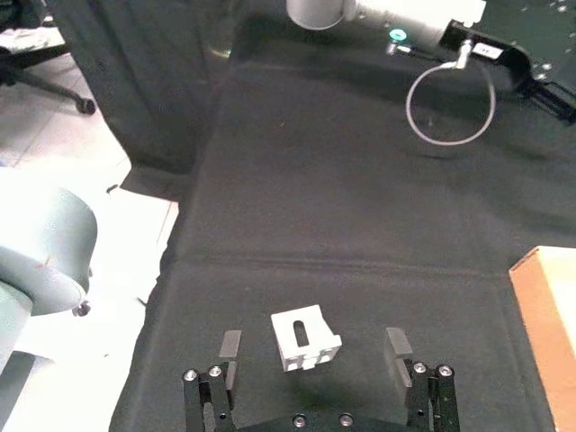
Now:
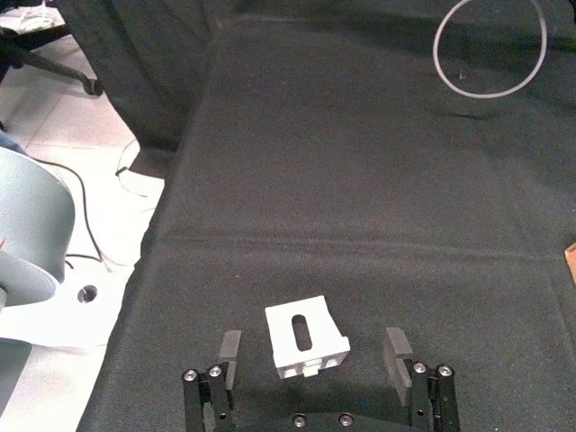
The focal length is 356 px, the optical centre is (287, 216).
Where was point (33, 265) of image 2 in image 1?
[67, 278]
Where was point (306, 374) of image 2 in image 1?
[305, 368]
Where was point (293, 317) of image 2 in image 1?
[294, 322]
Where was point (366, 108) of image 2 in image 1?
[352, 148]
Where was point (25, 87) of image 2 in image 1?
[16, 104]
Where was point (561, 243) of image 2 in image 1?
[506, 264]
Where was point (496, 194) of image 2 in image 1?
[456, 223]
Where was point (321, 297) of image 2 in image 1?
[317, 306]
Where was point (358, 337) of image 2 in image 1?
[345, 338]
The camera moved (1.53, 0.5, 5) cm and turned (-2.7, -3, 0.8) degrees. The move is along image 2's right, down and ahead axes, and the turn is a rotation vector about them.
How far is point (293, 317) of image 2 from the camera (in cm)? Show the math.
Match in image 1: (294, 322)
Lens distortion: small
Without the rotation = (294, 322) rotated by (2.7, 3, -0.8) degrees = (314, 304)
Disparity in x = 314 - 293 = 21 px
Pixels from centre = 314 - 287 = 27 px
Depth = (focal length · move right - pixels from centre · move ahead) / disparity = (356 · 1.53 - 27 · 5) / 21 = (544.68 - 135) / 21 = 409.68 / 21 = 19.5 cm
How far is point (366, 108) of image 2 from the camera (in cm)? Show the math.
Match in image 1: (352, 148)
Lens distortion: small
Without the rotation = (352, 148) rotated by (2.7, 3, -0.8) degrees = (371, 129)
Disparity in y = 129 - 108 = 21 px
Pixels from centre = 129 - 216 = -87 px
Depth = (focal length · move down - pixels from centre · move ahead) / disparity = (356 · 0.5 - (-87) · 5) / 21 = (178 - (-435)) / 21 = 613 / 21 = 29.2 cm
